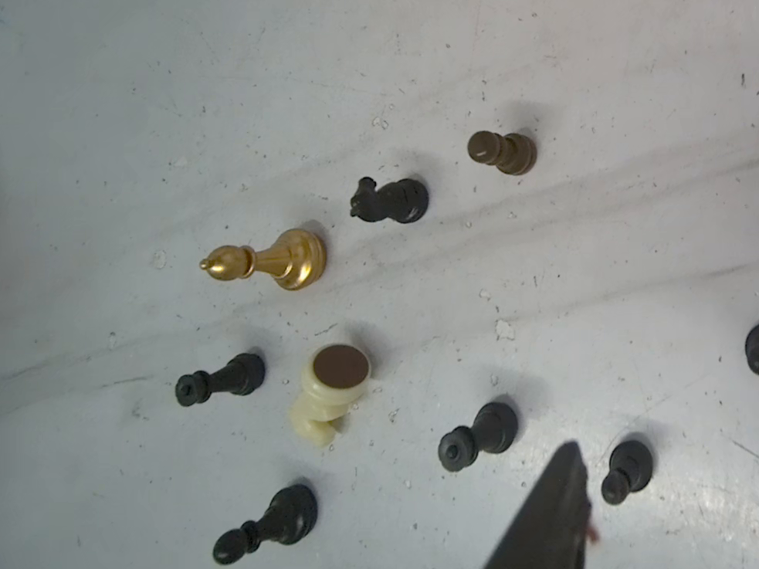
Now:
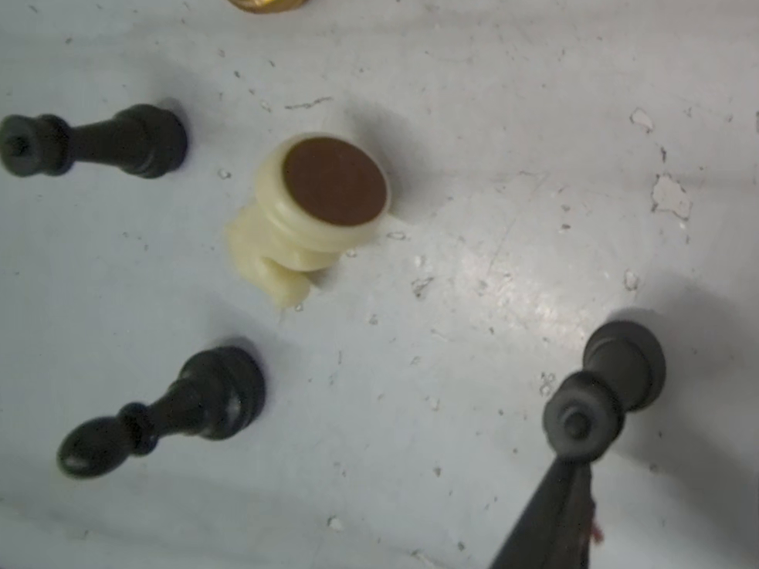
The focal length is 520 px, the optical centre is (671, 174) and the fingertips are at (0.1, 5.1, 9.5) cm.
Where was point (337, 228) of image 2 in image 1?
[345, 389]
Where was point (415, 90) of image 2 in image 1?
[377, 308]
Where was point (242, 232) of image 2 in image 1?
[297, 410]
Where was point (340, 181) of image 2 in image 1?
[343, 365]
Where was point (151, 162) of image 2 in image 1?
[247, 385]
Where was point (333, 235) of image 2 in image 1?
[343, 394]
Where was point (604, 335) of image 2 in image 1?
[481, 413]
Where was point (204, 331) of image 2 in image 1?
[280, 479]
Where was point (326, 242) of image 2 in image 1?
[340, 399]
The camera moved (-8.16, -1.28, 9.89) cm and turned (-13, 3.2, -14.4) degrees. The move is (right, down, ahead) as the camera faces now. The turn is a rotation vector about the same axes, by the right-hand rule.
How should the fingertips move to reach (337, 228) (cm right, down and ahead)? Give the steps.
Same point in image 1: (345, 389)
Lens distortion: small, but non-square pixels can throw off triangulation
Depth ≈ 10.1 cm
Right of the camera = (x - centre x) * depth / focal length = (337 - 671) * 10.1 / 520 = -6.5 cm
Down from the camera = (y - centre y) * depth / focal length = (228 - 174) * 10.1 / 520 = 1.0 cm
Offset = (right, down, depth) - fingertips = (-6.5, 1.0, 10.1) - (0.1, 5.1, 9.5) = (-6.6, -4.1, 0.6) cm
Would closing now pinch that exact spot? no
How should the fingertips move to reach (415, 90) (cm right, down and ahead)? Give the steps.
Same point in image 1: (377, 308)
Lens distortion: small
Corrected for the turn = (377, 308) rotated by (13, -3.2, 14.4) degrees = (333, 109)
Shift in x = 333 - 415 = -82 px
Pixels from centre = 333 - 671 = -338 px
Depth = (focal length * move right - pixels from centre * move ahead) / shift = (520 * (-8.16) - (-338) * 9.89) / (-82) = (-4243.2 - (-3342.82)) / (-82) = -900.38 / (-82) = 11.0 cm
Right of the camera = (x - centre x) * depth / focal length = (415 - 671) * 11.0 / 520 = -5.4 cm
Down from the camera = (y - centre y) * depth / focal length = (90 - 174) * 11.0 / 520 = -1.8 cm
Offset = (right, down, depth) - fingertips = (-5.4, -1.8, 11.0) - (0.1, 5.1, 9.5) = (-5.5, -6.9, 1.5) cm
Would closing now pinch that exact spot? no
